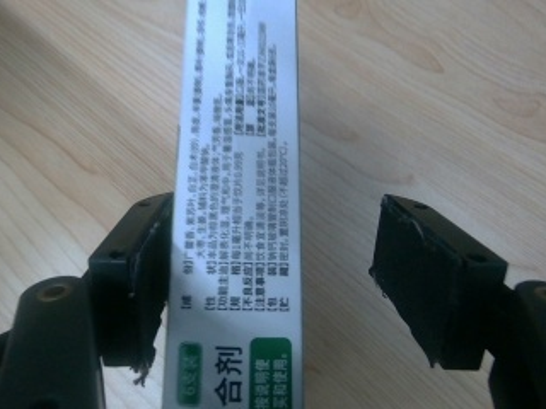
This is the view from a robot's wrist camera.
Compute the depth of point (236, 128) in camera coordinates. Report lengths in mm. 83 mm
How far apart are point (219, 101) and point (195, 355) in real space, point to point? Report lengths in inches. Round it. 2 in
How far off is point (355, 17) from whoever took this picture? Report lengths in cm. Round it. 20 cm
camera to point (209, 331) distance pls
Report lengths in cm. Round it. 7 cm
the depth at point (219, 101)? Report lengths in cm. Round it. 8 cm
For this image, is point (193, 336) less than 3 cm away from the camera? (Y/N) N
